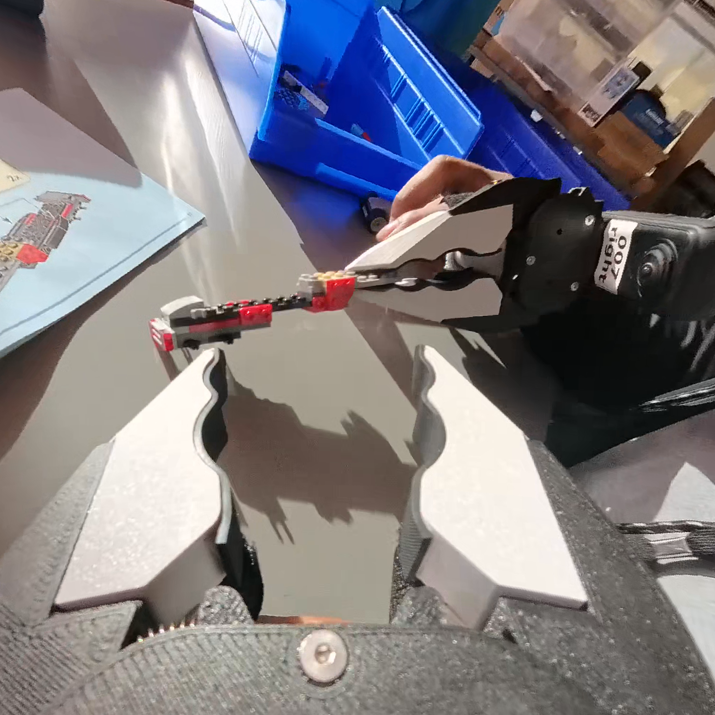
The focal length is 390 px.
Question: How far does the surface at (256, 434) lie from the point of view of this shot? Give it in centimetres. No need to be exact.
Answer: Maybe 18 centimetres.

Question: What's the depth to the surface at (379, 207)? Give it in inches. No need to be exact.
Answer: It's 15 inches away.

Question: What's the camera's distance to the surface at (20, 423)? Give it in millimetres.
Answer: The surface at (20, 423) sits about 130 millimetres away.

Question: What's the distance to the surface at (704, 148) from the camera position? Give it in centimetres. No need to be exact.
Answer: Close to 550 centimetres.

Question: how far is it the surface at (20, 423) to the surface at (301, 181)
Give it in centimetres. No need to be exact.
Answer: It's about 31 centimetres.

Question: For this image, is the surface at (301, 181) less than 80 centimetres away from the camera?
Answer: yes

